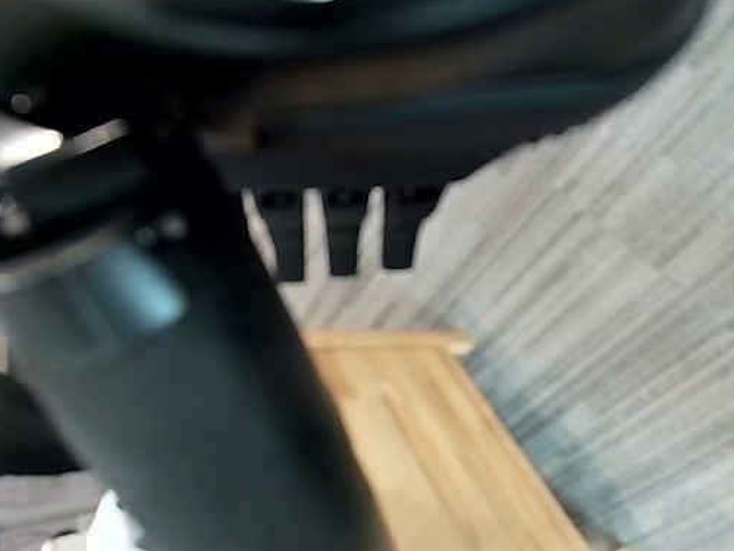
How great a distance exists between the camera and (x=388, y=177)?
0.267 feet

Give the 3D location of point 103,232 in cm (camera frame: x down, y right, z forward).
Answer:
(-0.6, -3.7, 6.1)

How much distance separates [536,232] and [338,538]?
717mm

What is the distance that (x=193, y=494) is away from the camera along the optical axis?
7.6 centimetres

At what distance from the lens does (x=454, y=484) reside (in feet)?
1.751

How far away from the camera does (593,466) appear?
0.658 m

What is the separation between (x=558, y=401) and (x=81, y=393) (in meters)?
0.743

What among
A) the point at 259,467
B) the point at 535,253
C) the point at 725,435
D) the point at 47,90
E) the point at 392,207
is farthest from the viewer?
the point at 535,253

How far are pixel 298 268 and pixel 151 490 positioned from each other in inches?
3.51

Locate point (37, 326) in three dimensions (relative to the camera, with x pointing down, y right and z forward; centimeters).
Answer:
(0.7, -4.7, 6.1)

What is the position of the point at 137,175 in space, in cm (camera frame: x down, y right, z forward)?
(-1.4, -3.3, 6.2)

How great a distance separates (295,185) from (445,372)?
63.3 cm

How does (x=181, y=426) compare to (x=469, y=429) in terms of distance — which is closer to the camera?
(x=181, y=426)

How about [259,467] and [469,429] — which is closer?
[259,467]

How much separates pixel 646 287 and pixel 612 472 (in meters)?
0.262

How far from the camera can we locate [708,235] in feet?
1.867

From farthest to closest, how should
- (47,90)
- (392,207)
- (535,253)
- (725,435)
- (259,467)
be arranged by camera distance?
(535,253) → (725,435) → (392,207) → (259,467) → (47,90)

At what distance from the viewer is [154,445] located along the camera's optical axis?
7.1cm

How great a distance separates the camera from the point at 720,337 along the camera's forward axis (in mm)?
555

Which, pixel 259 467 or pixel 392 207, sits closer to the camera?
pixel 259 467

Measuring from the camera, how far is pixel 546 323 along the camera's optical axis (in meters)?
0.721

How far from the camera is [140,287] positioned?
63 mm
